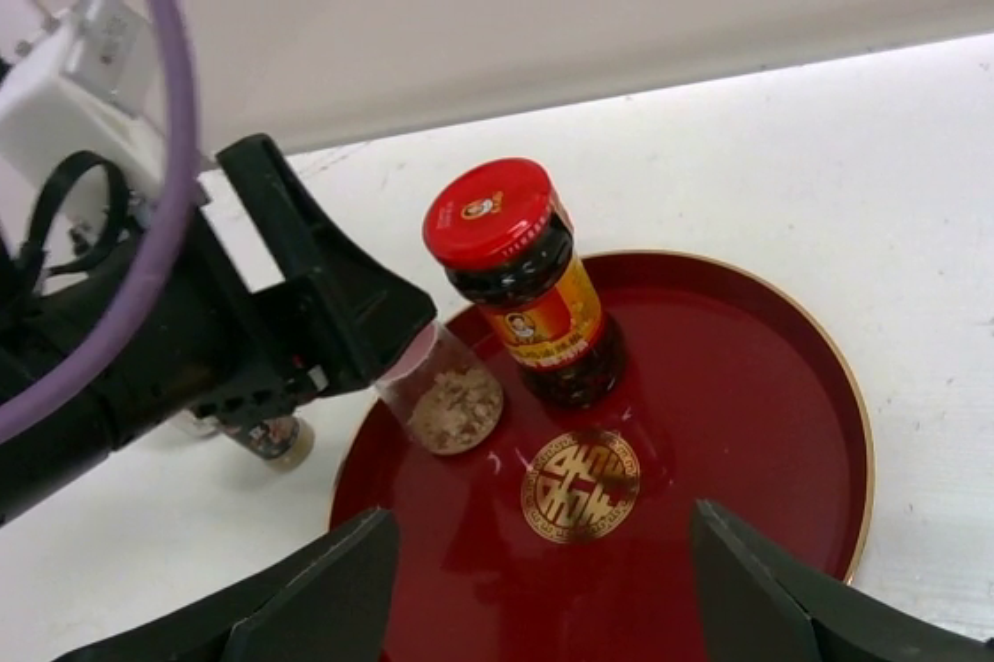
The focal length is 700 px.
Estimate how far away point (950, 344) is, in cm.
35.6
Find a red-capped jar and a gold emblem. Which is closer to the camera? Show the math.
Red-capped jar: pixel (497, 229), depth: about 30.9 cm
Gold emblem: pixel (583, 478), depth: about 38.7 cm
Comparison: 30.9 < 38.7
Closer to the camera: red-capped jar
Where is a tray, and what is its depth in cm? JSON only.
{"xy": [544, 659], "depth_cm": 34.5}
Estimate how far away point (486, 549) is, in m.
0.389
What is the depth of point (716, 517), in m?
0.130
